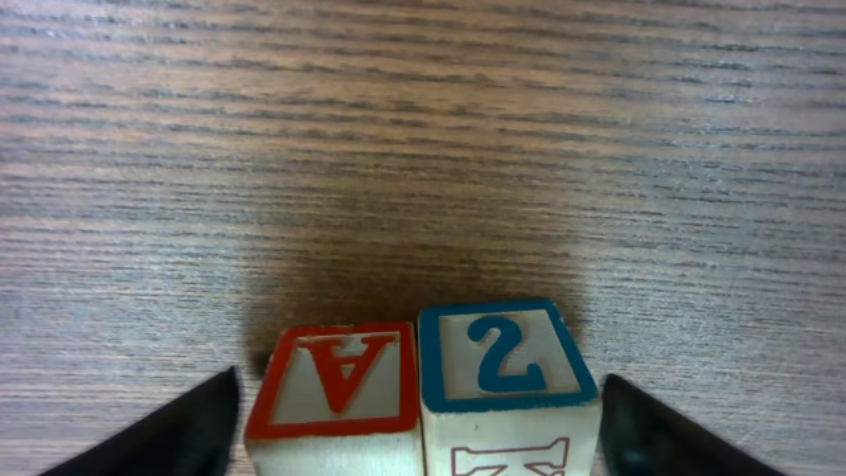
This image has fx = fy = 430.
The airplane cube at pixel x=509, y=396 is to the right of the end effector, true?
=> yes
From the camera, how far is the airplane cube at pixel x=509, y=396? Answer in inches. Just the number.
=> 2.8
